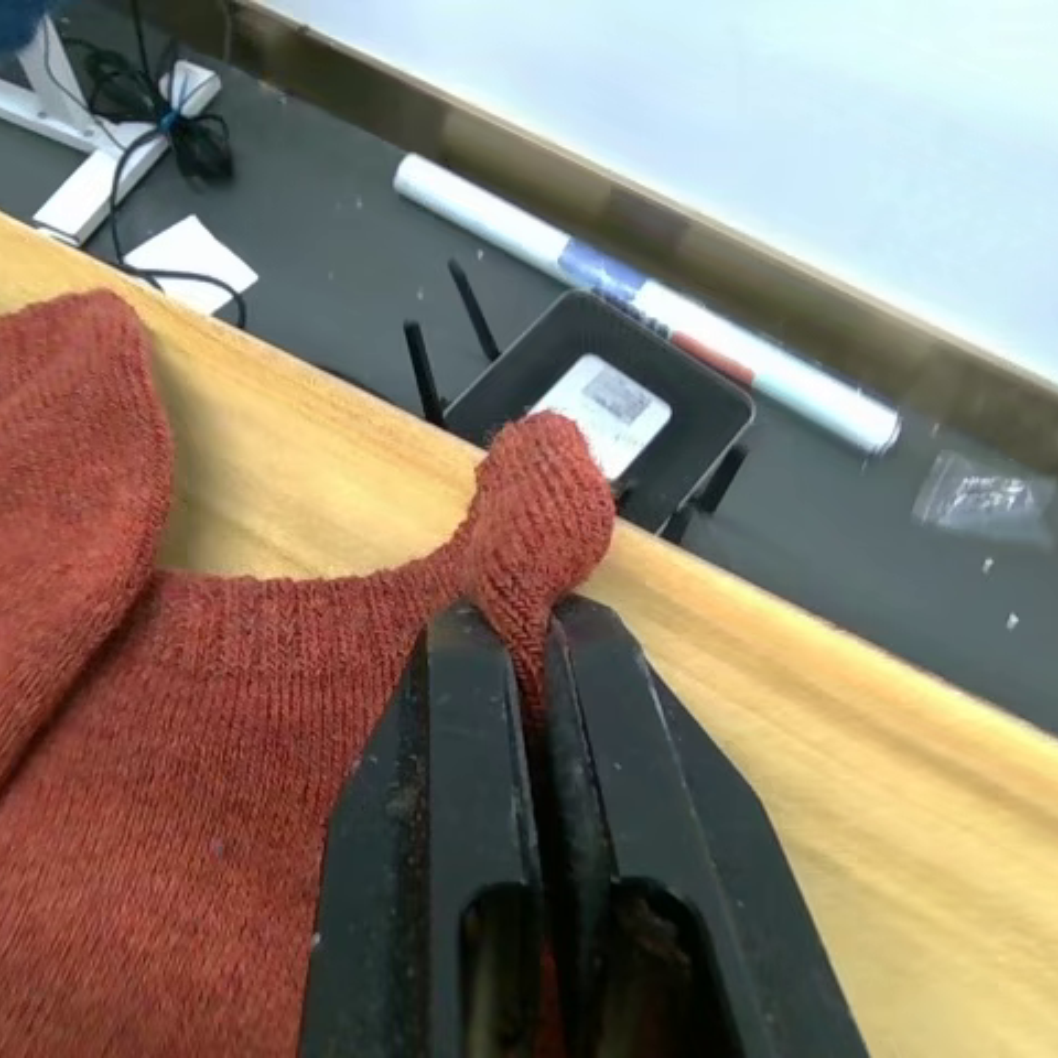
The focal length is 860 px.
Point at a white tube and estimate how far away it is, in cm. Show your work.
Pixel: (770, 369)
Opposite edges: (400, 165), (895, 439)
Size in pixels = √((895 − 400)² + (439 − 165)²) = 566 px
True size ≈ 62.0 cm
Distance = focal length × true size ÷ size in pixels = 860 × 62.0 ÷ 566 = 94.2 cm
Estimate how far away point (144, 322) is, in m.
0.130
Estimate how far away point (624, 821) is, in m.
0.063
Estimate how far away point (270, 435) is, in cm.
12.3
